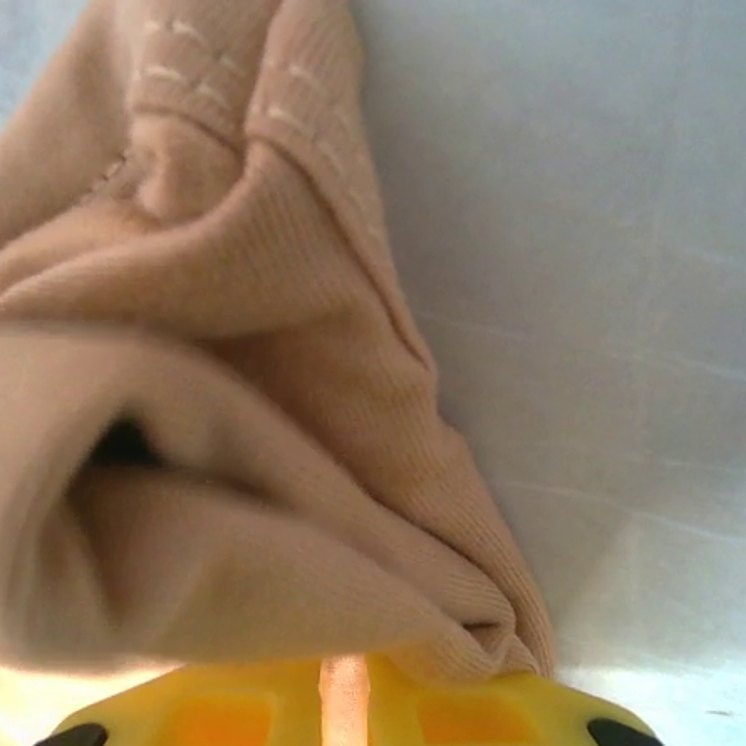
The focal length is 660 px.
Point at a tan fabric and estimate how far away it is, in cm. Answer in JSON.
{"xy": [200, 294], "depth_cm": 5.6}
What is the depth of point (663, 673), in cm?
7.7
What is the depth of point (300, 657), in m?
0.07
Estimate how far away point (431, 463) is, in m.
0.06
